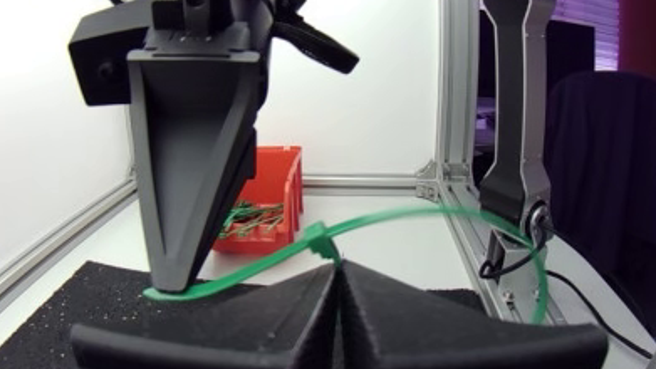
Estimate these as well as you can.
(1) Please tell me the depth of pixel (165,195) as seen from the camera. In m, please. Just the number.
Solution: 0.115
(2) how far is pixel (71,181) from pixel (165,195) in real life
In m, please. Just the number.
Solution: 0.688
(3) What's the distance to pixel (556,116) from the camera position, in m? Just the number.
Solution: 0.859
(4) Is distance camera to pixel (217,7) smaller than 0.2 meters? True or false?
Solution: True.
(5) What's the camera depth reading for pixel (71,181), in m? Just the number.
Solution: 0.631
